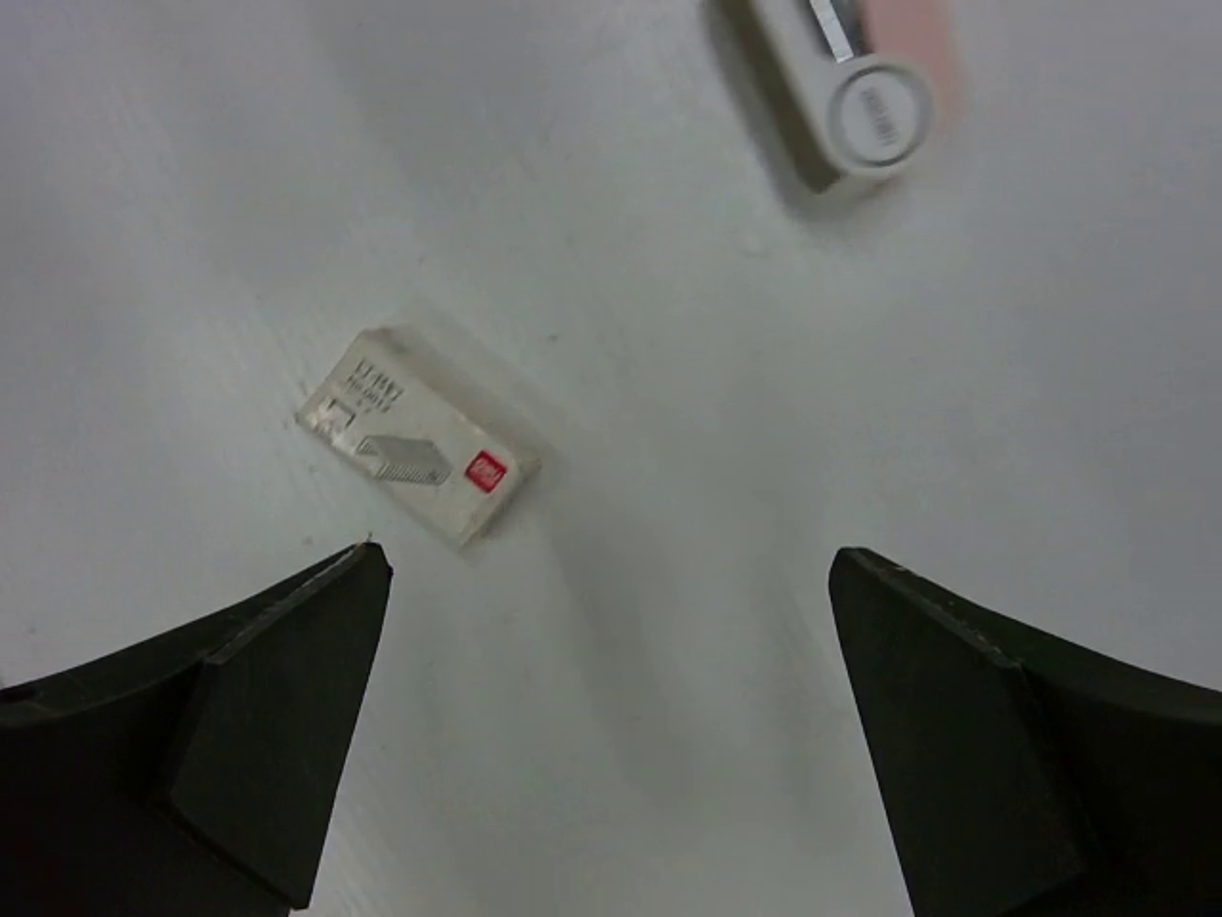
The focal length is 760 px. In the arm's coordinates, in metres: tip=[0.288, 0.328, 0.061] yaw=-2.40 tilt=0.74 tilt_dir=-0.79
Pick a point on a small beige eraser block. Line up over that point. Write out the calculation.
Small beige eraser block: at (392, 409)
Going straight down, the gripper lands at: (614, 509)
Error right in the image ≈ -0.054 m
Error up in the image ≈ 0.028 m
Image right, in the arm's axes = (cos(yaw), sin(yaw)) = (cos(-2.40), sin(-2.40)) = (-0.737, -0.675)
Image up, in the arm's axes = (-sin(yaw), cos(yaw)) = (0.675, -0.737)
Move = error right * image right + error up * image up = -0.054 * (-0.737, -0.675) + 0.028 * (0.675, -0.737) = (0.059, 0.016) m
Goal = tip + move = (0.288, 0.328) + (0.059, 0.016) = (0.347, 0.344) m
Distance to move = sqrt(0.059^2 + 0.016^2) = 0.061 m
Lined up to begin with (within 0.02 m)? 0.061 >= 0.02, so no
